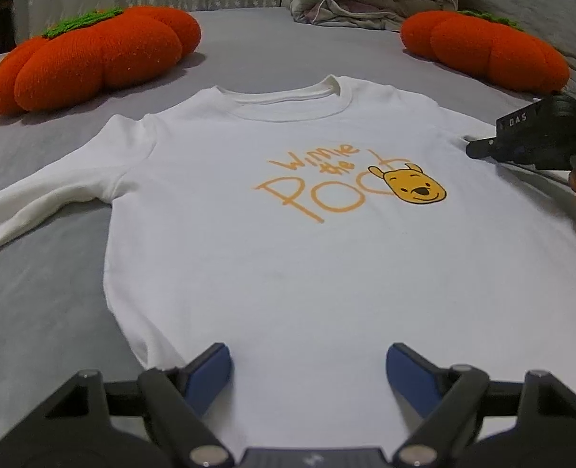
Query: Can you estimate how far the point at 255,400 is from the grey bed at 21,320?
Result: Around 14.5 centimetres.
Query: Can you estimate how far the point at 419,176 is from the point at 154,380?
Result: Around 25.1 centimetres.
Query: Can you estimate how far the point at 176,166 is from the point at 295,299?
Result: Around 15.4 centimetres.
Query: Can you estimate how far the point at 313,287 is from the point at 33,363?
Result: Around 15.7 centimetres.
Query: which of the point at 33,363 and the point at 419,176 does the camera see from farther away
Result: The point at 419,176.
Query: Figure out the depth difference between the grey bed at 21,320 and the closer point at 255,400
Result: Around 2.2 centimetres.
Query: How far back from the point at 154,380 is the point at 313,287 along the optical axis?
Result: Around 9.3 centimetres.
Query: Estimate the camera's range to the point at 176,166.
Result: Around 26.5 centimetres.
